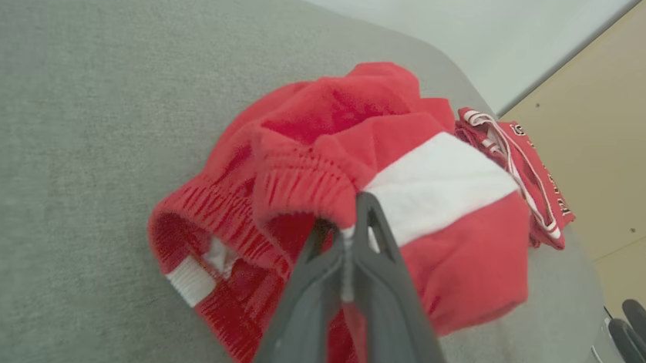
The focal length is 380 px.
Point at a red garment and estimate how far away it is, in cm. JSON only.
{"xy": [499, 139], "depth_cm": 40.1}
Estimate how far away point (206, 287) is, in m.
0.16
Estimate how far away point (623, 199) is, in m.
1.06
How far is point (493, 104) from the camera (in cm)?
122.8
